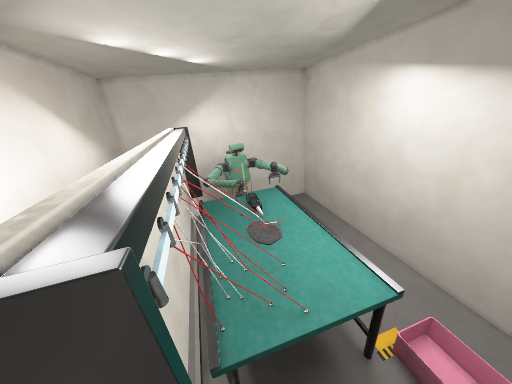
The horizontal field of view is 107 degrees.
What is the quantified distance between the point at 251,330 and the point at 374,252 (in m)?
2.107

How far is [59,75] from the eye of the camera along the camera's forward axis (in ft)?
6.078

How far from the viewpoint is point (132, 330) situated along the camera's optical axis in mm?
220

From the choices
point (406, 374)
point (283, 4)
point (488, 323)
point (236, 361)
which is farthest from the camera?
point (488, 323)

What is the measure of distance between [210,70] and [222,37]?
1358mm

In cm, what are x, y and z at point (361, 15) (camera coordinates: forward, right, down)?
(144.6, 80.1, -134.1)

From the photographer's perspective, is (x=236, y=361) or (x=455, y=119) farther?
(x=455, y=119)

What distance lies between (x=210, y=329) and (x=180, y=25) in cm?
192.4

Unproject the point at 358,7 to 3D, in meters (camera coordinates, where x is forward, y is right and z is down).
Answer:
(1.313, 0.707, -1.273)

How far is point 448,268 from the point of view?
1.828 meters

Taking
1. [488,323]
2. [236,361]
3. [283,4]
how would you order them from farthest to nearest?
[488,323] > [283,4] > [236,361]

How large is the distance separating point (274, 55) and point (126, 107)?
87.40 inches

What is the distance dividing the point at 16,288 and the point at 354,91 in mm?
3053

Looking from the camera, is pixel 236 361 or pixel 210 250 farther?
pixel 210 250

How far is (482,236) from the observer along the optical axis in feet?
5.072

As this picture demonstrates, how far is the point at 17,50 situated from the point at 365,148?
3413 millimetres

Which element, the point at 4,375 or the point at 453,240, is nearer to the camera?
the point at 4,375

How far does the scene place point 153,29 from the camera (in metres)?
1.330

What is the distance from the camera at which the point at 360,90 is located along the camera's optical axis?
236.4 cm

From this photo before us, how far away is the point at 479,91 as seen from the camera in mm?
1400

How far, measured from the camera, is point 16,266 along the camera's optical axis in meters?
0.238

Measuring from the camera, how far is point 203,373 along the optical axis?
1.472m

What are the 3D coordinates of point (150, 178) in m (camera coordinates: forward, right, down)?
(0.535, -0.297, -0.038)
